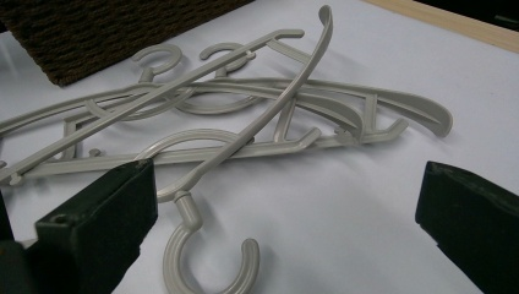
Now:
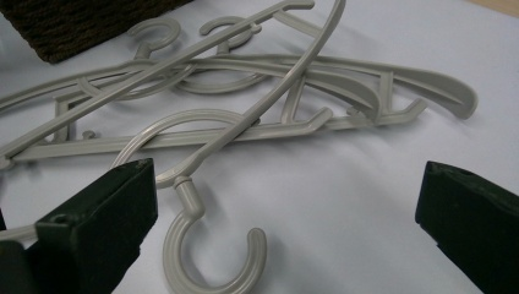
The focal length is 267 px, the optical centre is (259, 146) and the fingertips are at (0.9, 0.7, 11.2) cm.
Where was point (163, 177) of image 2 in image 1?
[164, 191]
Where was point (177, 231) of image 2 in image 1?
[176, 242]
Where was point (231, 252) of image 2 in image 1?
[227, 262]
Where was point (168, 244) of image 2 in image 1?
[168, 255]
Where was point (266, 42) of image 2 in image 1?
[261, 66]
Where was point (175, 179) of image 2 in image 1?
[175, 193]
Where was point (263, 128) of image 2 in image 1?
[258, 146]
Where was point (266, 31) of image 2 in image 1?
[260, 57]
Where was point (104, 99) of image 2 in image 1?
[111, 120]
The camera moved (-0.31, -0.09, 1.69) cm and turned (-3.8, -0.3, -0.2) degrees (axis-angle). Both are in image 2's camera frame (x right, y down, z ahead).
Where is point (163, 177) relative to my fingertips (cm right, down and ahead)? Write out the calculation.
In image 1: (164, 191)
Lens distortion: small
Without the rotation = (164, 191) rotated by (3.8, 0.3, 0.2) degrees = (166, 173)
Shift in y = 173 - 177 = -4 px, too small to triangulate
Estimated depth ~ 18.3 cm
Right of the camera = (x - centre x) * depth / focal length = (163 - 259) * 18.3 / 267 = -6.6 cm
Down from the camera = (y - centre y) * depth / focal length = (177 - 146) * 18.3 / 267 = 2.1 cm
Offset = (right, down, depth) - fingertips = (-6.6, 2.1, 18.3) - (0.9, 0.7, 11.2) = (-7.5, 1.4, 7.1) cm
Is that point where the fingertips would close? no
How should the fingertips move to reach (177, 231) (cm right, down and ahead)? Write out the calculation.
In image 1: (176, 242)
Lens distortion: small
Without the rotation = (176, 242) rotated by (3.8, 0.3, 0.2) degrees = (179, 222)
Shift in y = 222 - 231 = -9 px, too small to triangulate
Estimated depth ~ 17.4 cm
Right of the camera = (x - centre x) * depth / focal length = (177 - 259) * 17.4 / 267 = -5.3 cm
Down from the camera = (y - centre y) * depth / focal length = (231 - 146) * 17.4 / 267 = 5.5 cm
Offset = (right, down, depth) - fingertips = (-5.3, 5.5, 17.4) - (0.9, 0.7, 11.2) = (-6.2, 4.8, 6.2) cm
Is that point where the fingertips would close? no
